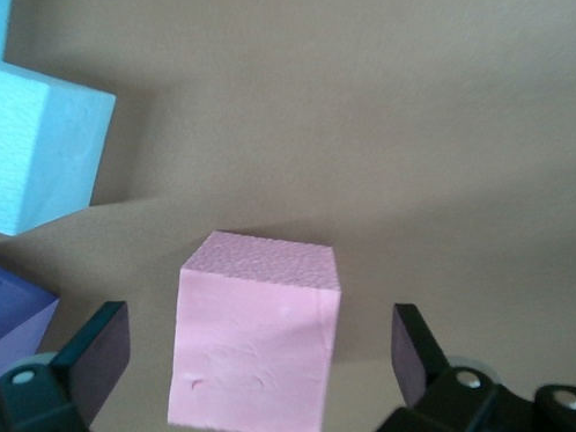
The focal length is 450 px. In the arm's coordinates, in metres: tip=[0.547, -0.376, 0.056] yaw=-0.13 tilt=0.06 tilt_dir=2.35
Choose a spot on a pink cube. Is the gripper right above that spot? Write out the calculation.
Pink cube: at (252, 335)
Where the gripper would land: (261, 323)
Error right in the picture ~ -0.003 m
Error up in the picture ~ -0.005 m
Picture right, in the arm's axes = (cos(yaw), sin(yaw)) = (cos(-0.13), sin(-0.13)) = (0.992, -0.130)
Picture up, in the arm's axes = (-sin(yaw), cos(yaw)) = (0.130, 0.992)
Move = error right * picture right + error up * picture up = -0.003 * (0.992, -0.130) + (-0.005) * (0.130, 0.992) = (-0.004, -0.005) m
Goal = tip + move = (0.547, -0.376) + (-0.004, -0.005) = (0.543, -0.381) m
Distance to move = sqrt((-0.004)**2 + (-0.005)**2) = 0.006 m
Lined up (within 0.02 m)? 0.006 < 0.02, so yes
